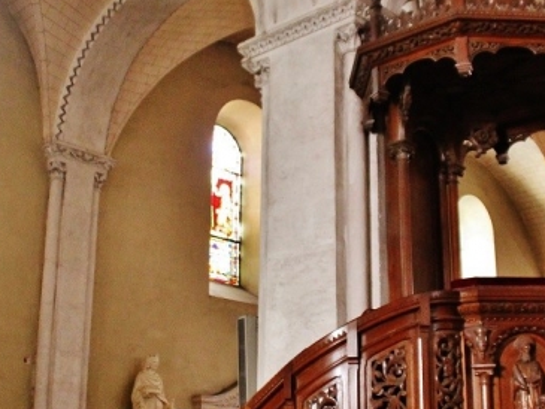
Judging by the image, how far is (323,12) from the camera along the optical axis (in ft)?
20.5

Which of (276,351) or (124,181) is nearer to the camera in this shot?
(276,351)

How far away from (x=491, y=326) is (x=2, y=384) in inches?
261

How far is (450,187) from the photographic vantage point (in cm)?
612

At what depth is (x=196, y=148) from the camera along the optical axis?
12293mm

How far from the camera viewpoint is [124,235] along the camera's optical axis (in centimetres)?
1123

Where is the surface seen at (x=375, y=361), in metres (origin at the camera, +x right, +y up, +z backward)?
(0.46, -0.71, -4.34)

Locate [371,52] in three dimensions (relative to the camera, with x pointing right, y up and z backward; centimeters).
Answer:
(56, 86, -547)

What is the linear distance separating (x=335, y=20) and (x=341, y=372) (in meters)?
2.65

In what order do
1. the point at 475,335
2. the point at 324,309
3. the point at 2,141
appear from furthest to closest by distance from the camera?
the point at 2,141 > the point at 324,309 > the point at 475,335

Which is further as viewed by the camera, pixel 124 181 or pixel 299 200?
pixel 124 181

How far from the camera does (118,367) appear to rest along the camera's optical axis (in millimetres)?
10790

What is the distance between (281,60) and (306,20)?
0.33 metres

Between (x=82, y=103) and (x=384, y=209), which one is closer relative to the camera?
(x=384, y=209)

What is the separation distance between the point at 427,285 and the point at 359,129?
3.47 feet

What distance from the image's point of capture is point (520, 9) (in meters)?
5.16

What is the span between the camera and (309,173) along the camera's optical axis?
603cm

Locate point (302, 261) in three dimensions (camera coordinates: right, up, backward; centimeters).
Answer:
(18, -35, -591)

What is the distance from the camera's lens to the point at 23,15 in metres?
10.4

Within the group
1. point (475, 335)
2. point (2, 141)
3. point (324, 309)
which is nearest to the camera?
point (475, 335)

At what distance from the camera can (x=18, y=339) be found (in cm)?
982

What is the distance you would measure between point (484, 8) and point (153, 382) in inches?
268

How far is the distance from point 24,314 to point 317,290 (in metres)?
5.05
